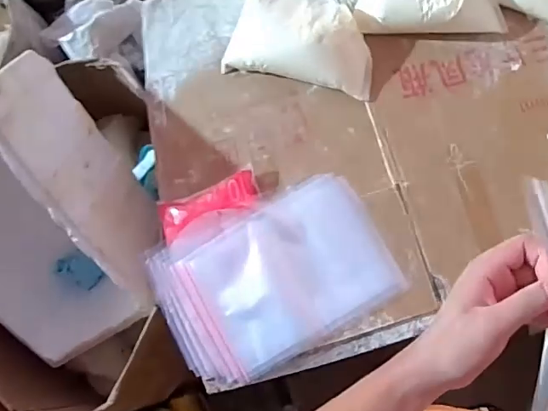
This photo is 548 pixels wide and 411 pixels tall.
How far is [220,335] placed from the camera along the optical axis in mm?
913

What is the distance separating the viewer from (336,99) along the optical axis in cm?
98.7

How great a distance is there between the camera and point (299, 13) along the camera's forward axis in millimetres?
974

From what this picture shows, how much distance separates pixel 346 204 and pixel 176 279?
1.129 ft

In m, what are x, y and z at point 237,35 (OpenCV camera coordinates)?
(-0.089, -0.338, 1.035)

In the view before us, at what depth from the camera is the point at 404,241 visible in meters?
0.894

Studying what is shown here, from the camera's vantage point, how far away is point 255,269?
929mm

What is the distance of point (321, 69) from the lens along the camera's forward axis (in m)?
0.962

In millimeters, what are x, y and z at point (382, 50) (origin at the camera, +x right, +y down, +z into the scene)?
(204, -308, 993)

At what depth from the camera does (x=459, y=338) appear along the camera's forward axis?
0.327 m

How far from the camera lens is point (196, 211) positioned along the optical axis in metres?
0.952

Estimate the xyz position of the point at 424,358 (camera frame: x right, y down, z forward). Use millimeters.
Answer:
(100, 107, 341)

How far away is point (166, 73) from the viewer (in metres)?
1.108
